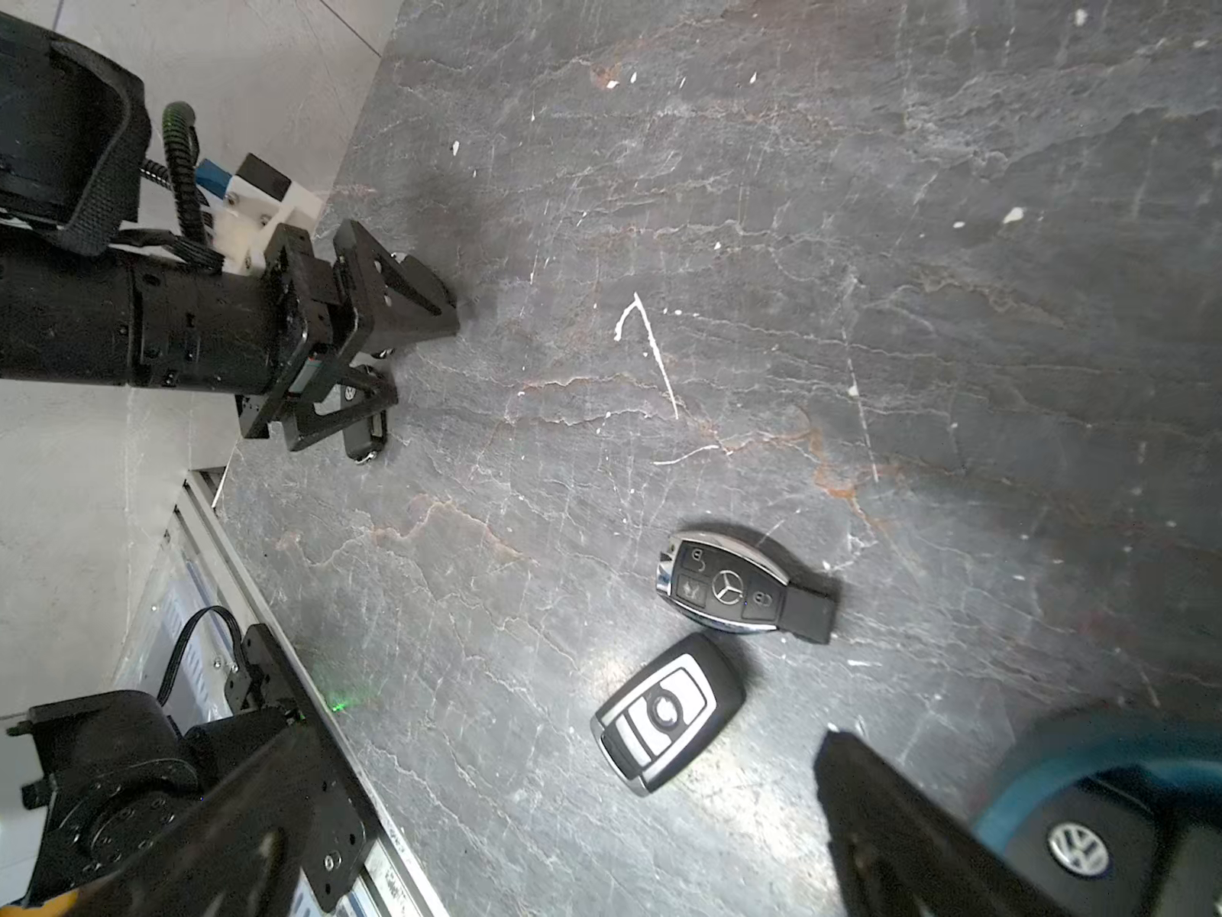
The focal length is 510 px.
How long does the chrome-rimmed car key @ (721, 581) measure from end to end? (Unit: meters) Just the number.
0.072
How much jaw opening does the chrome-rimmed car key @ (721, 581) require? (Unit: meters) Just the number.
0.033
